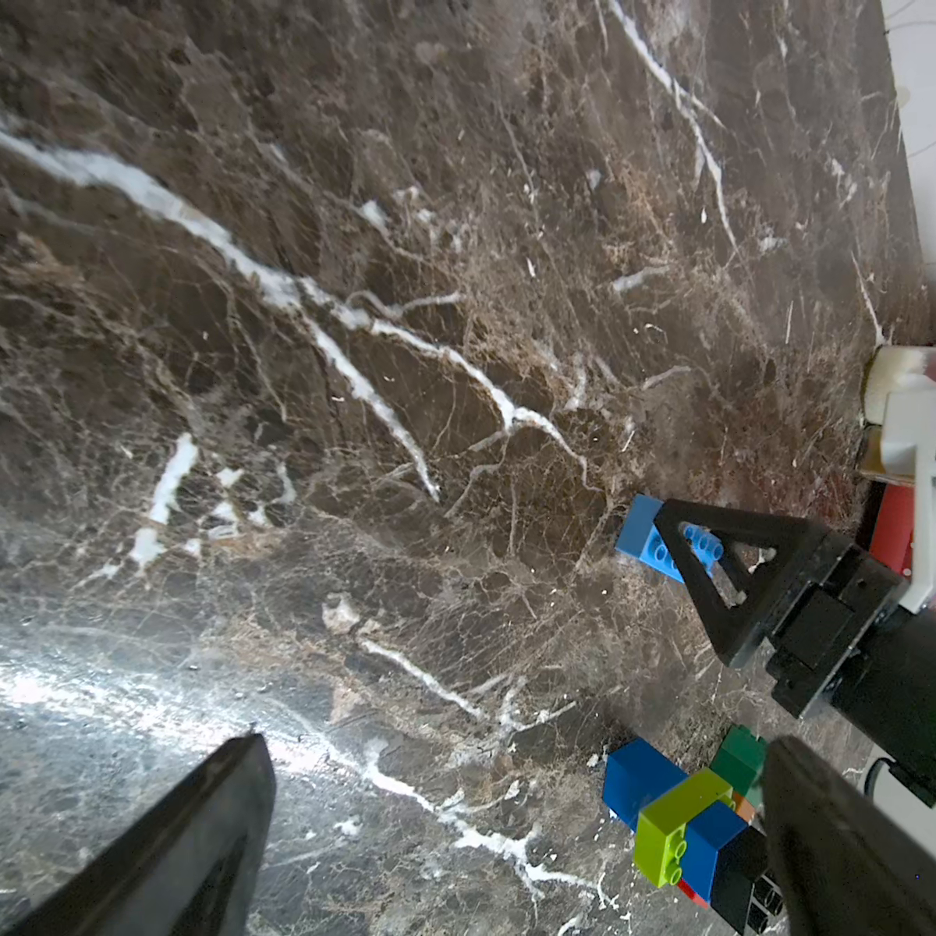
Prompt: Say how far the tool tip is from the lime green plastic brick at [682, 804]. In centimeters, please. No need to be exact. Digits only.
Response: 26

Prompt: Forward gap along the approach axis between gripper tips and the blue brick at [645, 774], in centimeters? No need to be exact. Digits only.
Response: 14

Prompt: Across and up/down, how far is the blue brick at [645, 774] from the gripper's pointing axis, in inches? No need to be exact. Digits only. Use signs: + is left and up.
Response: (-3, -8)

